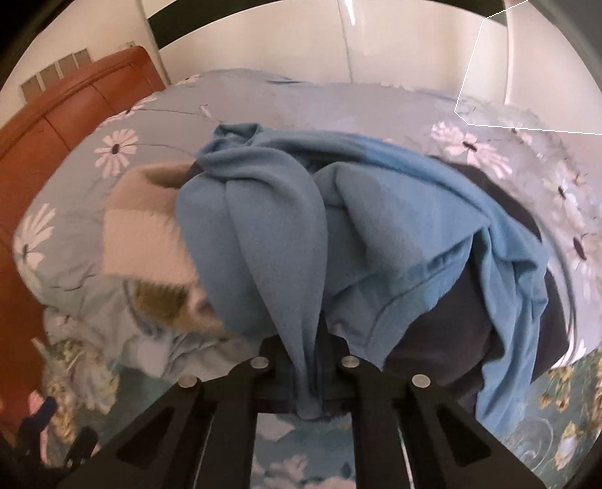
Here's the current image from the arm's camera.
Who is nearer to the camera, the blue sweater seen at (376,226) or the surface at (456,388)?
blue sweater seen at (376,226)
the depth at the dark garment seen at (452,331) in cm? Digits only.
14.3
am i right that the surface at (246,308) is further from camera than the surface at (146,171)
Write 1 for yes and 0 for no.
0
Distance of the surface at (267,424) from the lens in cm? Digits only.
22.2
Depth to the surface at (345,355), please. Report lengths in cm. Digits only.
8.4
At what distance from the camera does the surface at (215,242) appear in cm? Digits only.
12.3
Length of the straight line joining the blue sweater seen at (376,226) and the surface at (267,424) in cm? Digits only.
25.4
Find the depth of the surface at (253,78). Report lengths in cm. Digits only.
76.6
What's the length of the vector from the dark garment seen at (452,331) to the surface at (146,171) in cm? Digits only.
28.7
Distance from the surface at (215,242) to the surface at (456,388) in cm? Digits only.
22.5
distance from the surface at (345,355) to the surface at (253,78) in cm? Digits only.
108.9
